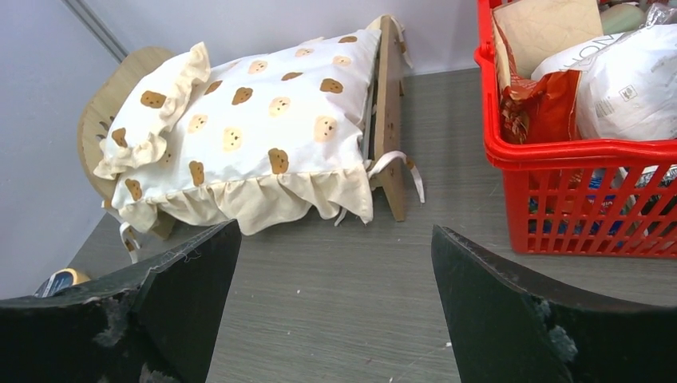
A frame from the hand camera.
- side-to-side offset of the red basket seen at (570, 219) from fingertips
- 239 millimetres to the right
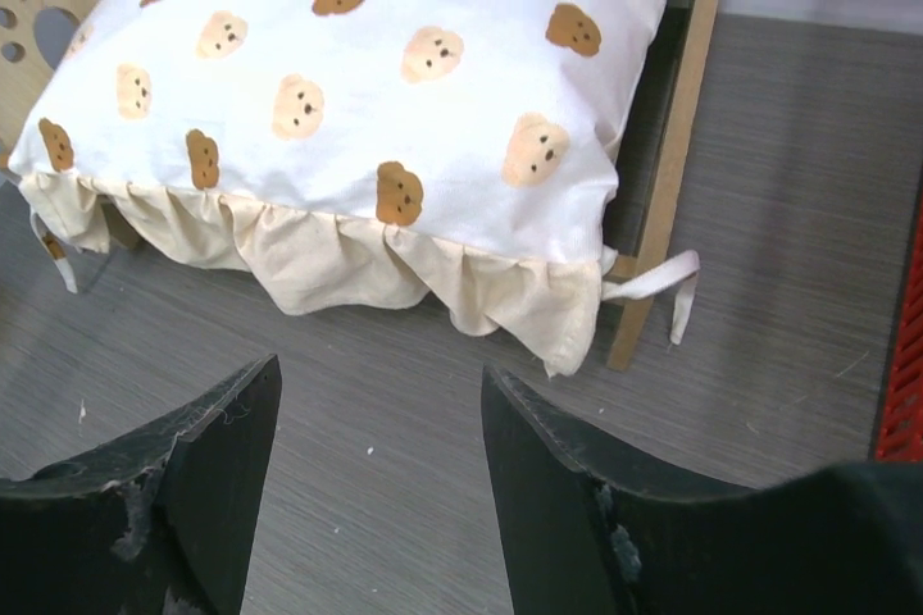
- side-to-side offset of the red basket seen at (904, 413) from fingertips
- 295 millimetres to the right
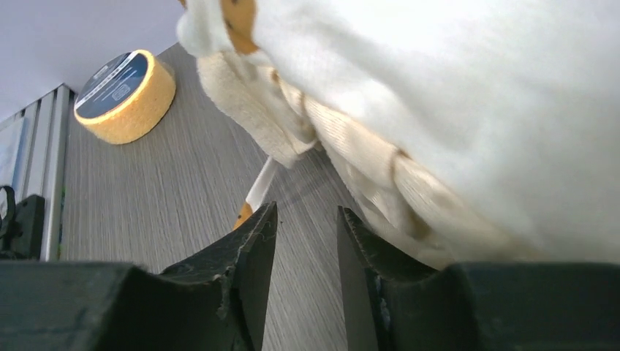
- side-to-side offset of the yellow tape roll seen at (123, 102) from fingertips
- 186 millimetres to the left
